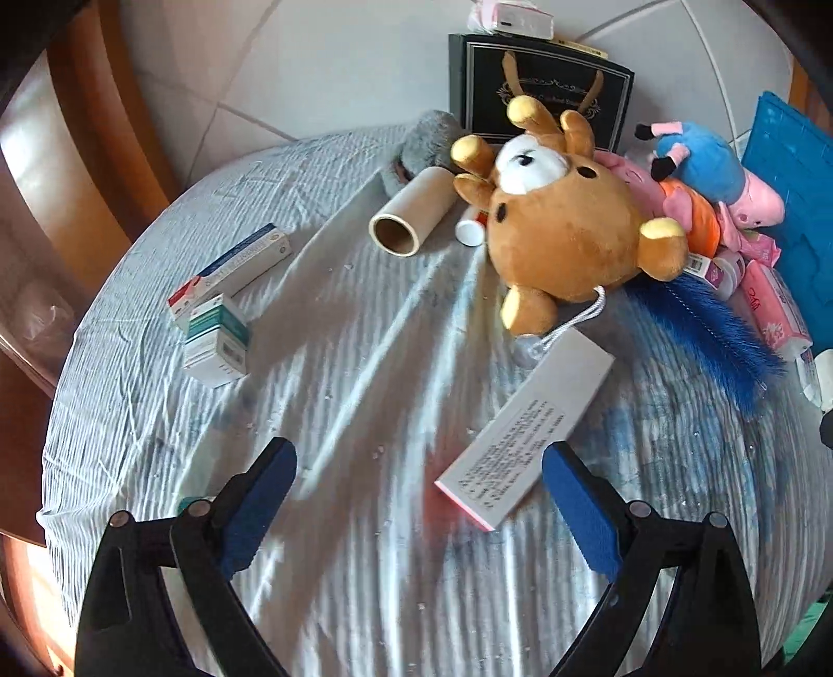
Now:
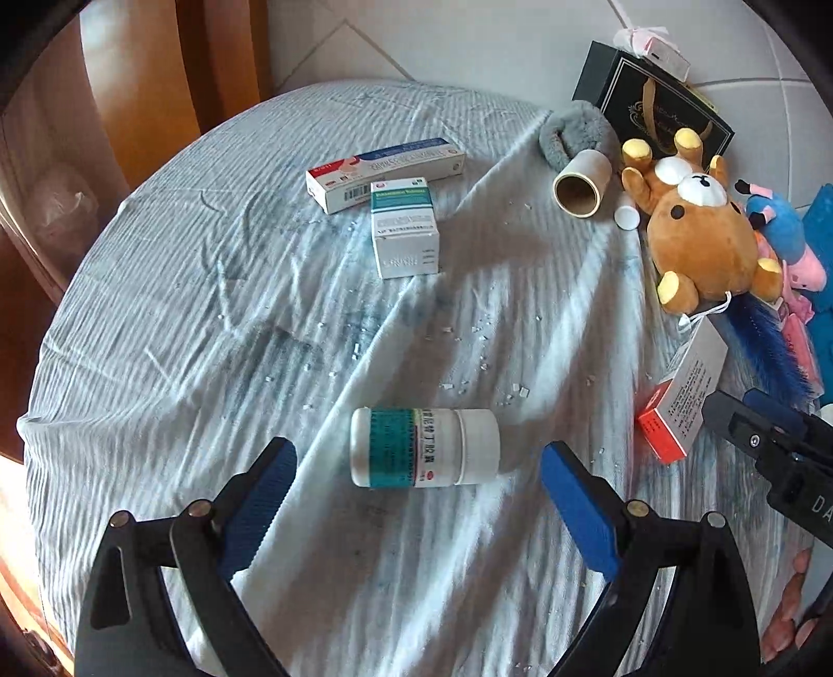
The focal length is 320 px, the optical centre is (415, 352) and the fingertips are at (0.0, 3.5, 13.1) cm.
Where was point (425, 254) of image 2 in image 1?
[222, 368]
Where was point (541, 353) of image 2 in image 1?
[325, 433]
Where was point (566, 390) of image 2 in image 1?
[346, 467]
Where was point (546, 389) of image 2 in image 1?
[324, 470]
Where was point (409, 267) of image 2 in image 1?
[223, 377]
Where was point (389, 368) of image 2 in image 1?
[208, 465]
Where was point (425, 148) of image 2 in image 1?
[251, 244]
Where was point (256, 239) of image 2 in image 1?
[147, 366]
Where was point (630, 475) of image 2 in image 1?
[422, 548]
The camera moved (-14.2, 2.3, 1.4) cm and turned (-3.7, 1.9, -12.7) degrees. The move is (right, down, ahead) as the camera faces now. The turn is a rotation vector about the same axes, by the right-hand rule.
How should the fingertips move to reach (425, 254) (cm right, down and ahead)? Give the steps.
In image 1: (222, 368)
Lens distortion: too large to triangulate
Depth by eye ~ 17.1 cm
Right of the camera ~ 0.6 cm
Down from the camera ~ -5.4 cm
From the fingertips = (right, down, depth) - fingertips = (0.6, -5.4, 17.1) - (0.0, 3.5, 13.1) = (0.6, -8.9, 4.0) cm
Would the fingertips close on that exact spot? no
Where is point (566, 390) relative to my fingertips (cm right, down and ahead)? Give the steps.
In image 1: (346, 467)
Lens distortion: too large to triangulate
Depth by eye ~ 16.2 cm
Right of the camera ~ 8.4 cm
Down from the camera ~ 2.1 cm
From the fingertips = (right, down, depth) - fingertips = (8.4, 2.1, 16.2) - (0.0, 3.5, 13.1) = (8.4, -1.4, 3.1) cm
Would the fingertips close on that exact spot? no
